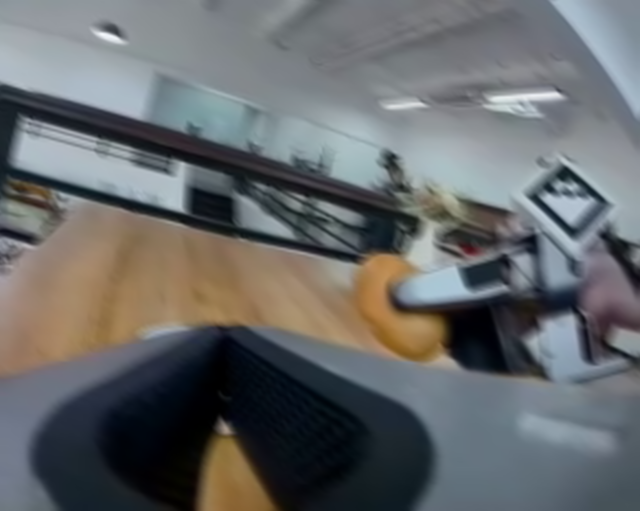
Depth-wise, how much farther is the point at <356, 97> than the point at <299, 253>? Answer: About 514.9 centimeters further away.
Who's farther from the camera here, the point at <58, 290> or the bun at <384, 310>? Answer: Farther: the point at <58, 290>
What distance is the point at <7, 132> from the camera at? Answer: Somewhere near 58.1 centimeters.
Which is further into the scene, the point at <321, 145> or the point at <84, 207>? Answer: The point at <321, 145>, I'd say.
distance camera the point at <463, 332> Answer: 30.5 centimeters from the camera.
